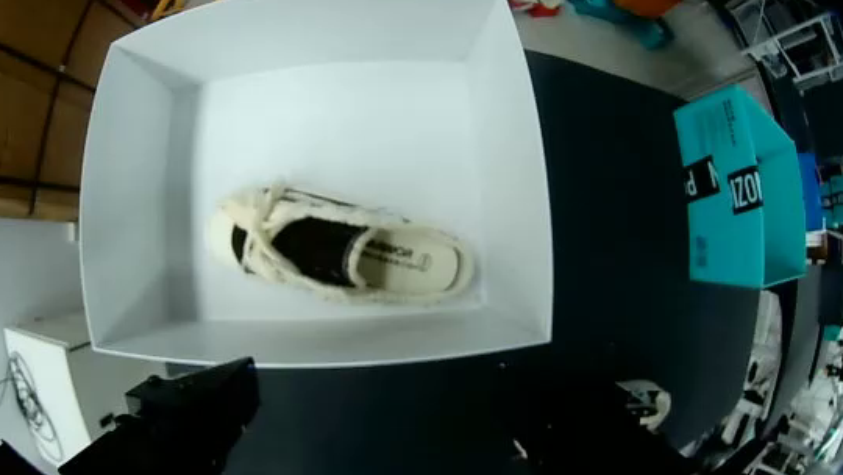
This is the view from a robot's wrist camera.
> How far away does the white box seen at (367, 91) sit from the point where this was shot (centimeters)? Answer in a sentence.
The depth of the white box seen at (367, 91) is 33.9 cm.
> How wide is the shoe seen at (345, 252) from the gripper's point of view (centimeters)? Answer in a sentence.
The span of the shoe seen at (345, 252) from edge to edge is 8.1 cm.
